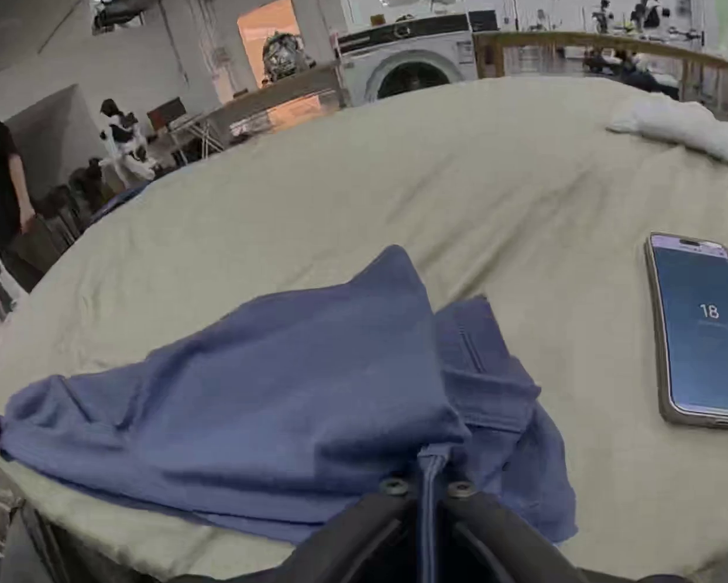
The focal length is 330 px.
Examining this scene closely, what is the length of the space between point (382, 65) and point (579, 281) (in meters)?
1.509

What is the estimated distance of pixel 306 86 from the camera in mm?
1501

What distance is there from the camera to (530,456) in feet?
0.324

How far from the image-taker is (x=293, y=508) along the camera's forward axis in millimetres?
110

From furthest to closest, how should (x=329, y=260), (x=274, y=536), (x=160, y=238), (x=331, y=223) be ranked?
1. (x=160, y=238)
2. (x=331, y=223)
3. (x=329, y=260)
4. (x=274, y=536)

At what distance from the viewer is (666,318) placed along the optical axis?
0.444 feet

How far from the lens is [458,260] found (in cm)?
23.9

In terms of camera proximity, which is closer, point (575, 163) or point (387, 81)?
point (575, 163)

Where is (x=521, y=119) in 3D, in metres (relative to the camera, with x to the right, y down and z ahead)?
(0.242, -0.289, 0.457)

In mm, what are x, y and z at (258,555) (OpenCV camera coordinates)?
(-50, 106, 106)

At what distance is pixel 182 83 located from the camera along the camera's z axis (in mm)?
4906

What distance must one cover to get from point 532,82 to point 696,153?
614 millimetres

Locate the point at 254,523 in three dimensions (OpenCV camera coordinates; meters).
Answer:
(-0.049, 0.092, 0.111)

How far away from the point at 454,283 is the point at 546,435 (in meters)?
0.131

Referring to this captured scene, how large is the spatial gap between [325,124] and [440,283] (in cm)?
73.4

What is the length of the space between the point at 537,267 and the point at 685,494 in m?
0.169

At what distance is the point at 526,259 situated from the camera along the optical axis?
0.217m

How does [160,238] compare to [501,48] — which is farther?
[501,48]

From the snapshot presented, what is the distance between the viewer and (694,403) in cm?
9.8

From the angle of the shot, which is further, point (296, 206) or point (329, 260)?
point (296, 206)

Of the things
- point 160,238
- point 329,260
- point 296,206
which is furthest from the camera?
point 160,238

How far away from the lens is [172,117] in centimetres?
461.8

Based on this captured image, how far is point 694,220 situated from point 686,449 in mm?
220
